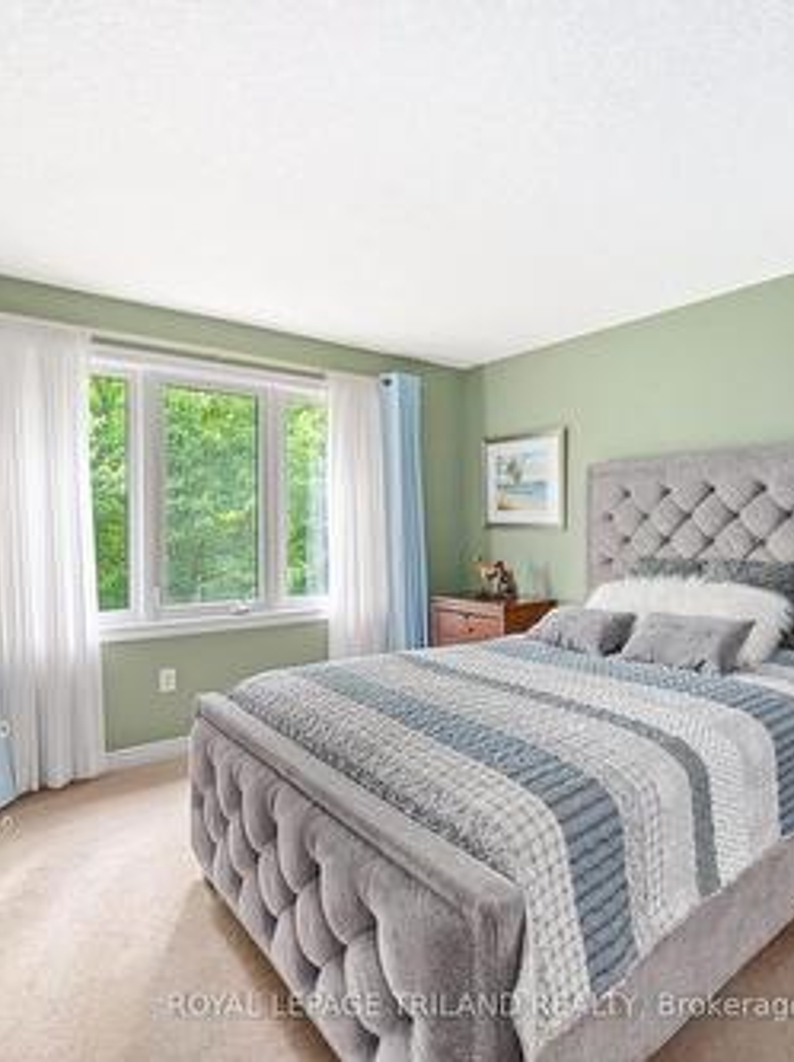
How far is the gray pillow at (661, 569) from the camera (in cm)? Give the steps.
Endpoints: (630, 566), (703, 569)
Real size ≈ 35.6 cm
Size in the image = √((703 − 630)² + (569 − 566)²) = 73 px
Focal length ≈ 670 px
Depth = focal length × real size / size in the image = 670 × 35.6 / 73 = 326.7 cm
